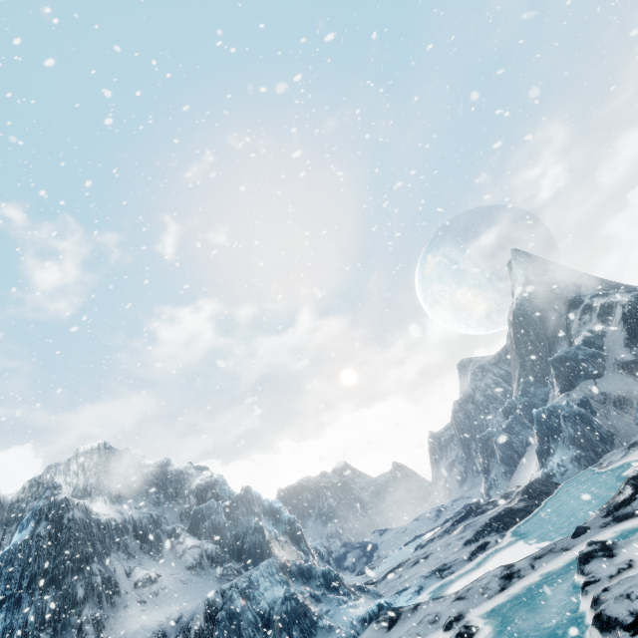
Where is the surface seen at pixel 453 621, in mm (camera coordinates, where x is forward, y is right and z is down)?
(11336, 4765, 10751)

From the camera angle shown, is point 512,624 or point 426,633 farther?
point 426,633

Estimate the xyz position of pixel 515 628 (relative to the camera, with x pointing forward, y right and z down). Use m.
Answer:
(9.48, 5.85, 9.20)

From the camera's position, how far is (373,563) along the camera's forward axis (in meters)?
52.1

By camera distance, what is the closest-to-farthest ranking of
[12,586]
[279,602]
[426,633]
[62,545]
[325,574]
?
[426,633], [279,602], [325,574], [12,586], [62,545]

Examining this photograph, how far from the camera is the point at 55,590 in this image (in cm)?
2341

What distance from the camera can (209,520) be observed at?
35.7 metres

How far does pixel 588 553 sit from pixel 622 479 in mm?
12385

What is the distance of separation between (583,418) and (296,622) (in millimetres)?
31224

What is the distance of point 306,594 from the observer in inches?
773

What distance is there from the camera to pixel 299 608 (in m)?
17.6

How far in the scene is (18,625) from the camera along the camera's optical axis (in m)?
21.3

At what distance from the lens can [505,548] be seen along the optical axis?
18.0 m

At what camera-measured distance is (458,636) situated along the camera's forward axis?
32.0ft

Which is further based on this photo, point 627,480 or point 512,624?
point 627,480

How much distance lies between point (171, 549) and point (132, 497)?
1151cm

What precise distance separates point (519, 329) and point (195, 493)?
5850cm

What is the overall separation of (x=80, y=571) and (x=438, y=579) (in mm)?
26891

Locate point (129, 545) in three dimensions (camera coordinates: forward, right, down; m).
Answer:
(30.59, -18.21, 21.75)

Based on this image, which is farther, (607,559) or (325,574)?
(325,574)

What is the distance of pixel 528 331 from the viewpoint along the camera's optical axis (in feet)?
183

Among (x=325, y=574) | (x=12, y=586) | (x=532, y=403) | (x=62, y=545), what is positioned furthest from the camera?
(x=532, y=403)

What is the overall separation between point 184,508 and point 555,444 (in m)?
42.3
